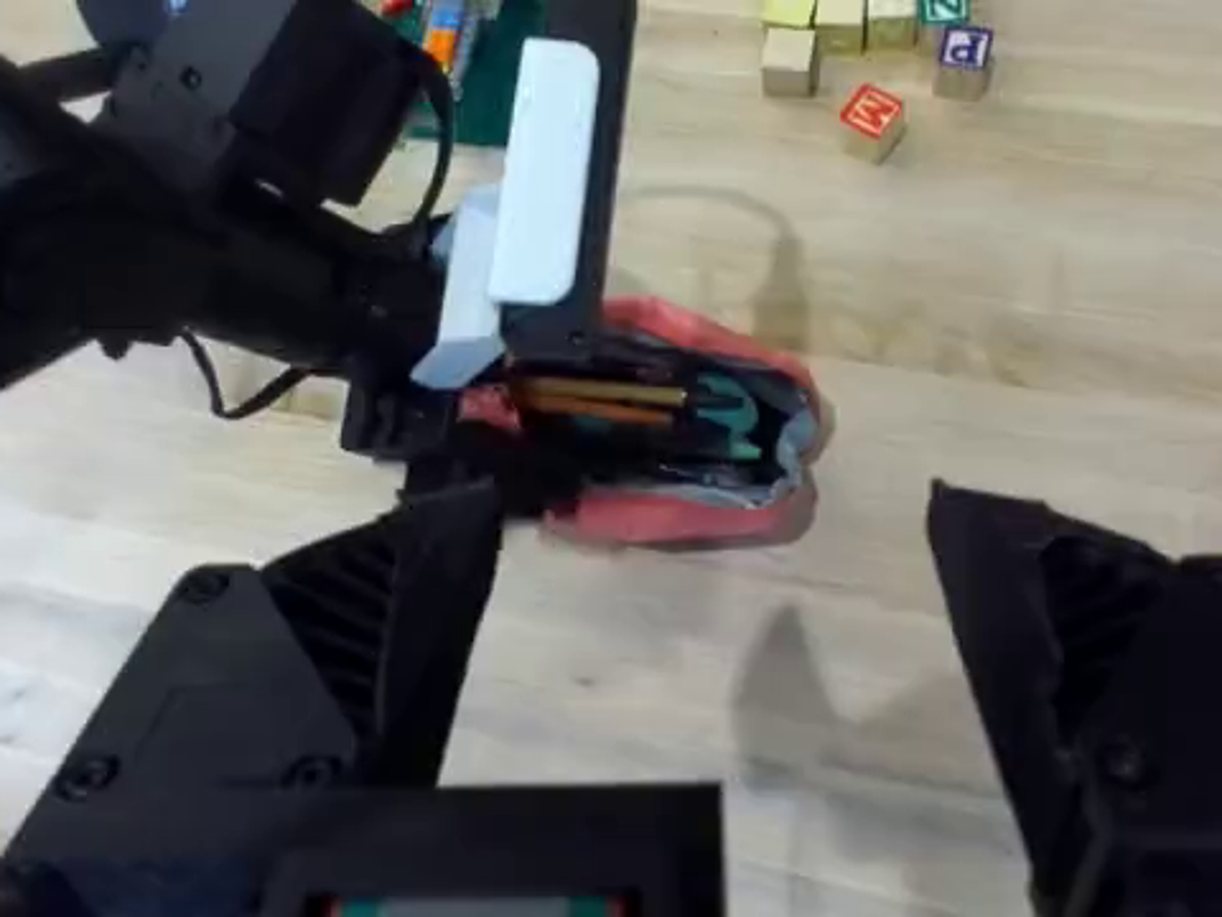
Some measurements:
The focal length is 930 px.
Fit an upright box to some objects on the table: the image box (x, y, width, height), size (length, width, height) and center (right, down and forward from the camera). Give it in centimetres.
wooden letter block: [840, 84, 66, 79], [3.4, 3.4, 3.1], [15.9, -20.0, 55.4] cm

